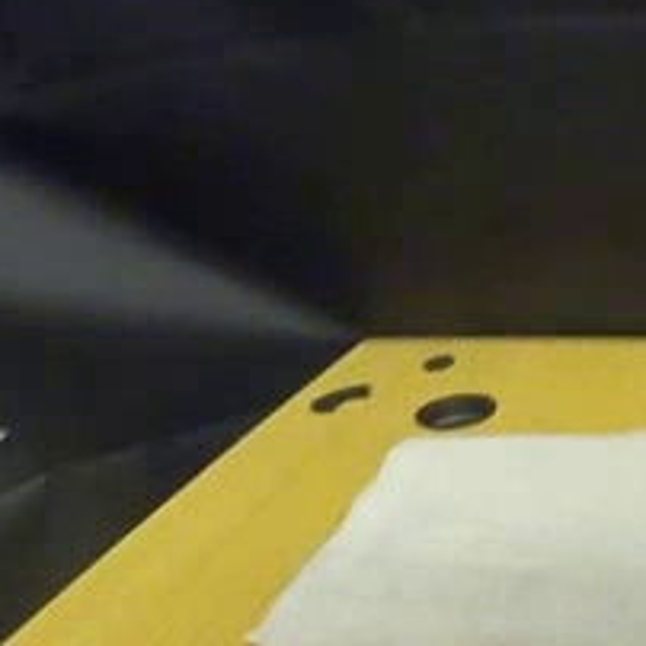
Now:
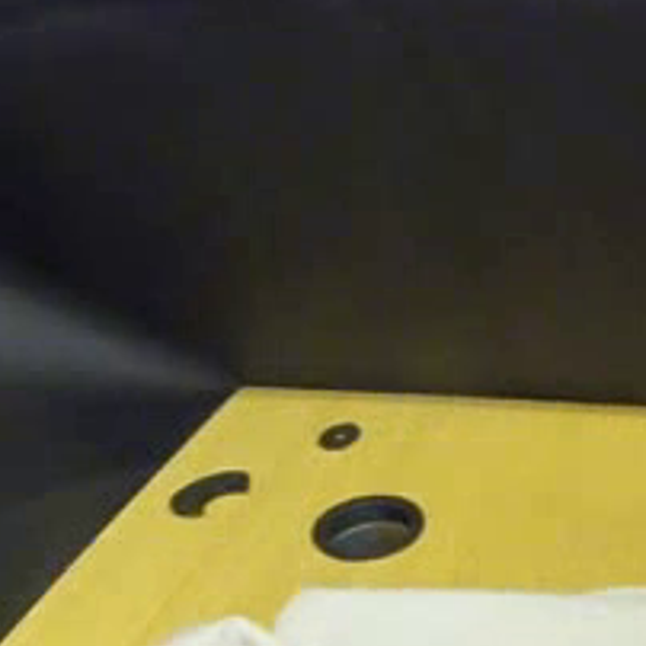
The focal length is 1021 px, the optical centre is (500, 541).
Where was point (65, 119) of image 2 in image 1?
[236, 129]
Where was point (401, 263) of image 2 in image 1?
[479, 228]
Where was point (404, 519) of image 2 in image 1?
[481, 408]
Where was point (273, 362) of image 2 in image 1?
[390, 316]
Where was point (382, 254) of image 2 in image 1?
[465, 221]
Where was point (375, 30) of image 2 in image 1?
[448, 61]
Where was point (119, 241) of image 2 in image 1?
[275, 219]
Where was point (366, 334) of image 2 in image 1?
[458, 290]
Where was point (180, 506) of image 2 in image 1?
[308, 411]
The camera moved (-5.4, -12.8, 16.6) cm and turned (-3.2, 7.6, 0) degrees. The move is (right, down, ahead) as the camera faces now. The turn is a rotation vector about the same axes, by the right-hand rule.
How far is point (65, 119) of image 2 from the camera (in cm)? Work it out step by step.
In image 1: (236, 129)
Lens distortion: too large to triangulate
Estimated depth ≈ 42.9 cm
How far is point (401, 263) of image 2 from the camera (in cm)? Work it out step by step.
In image 1: (479, 228)
Lens distortion: too large to triangulate
Estimated depth ≈ 49.1 cm
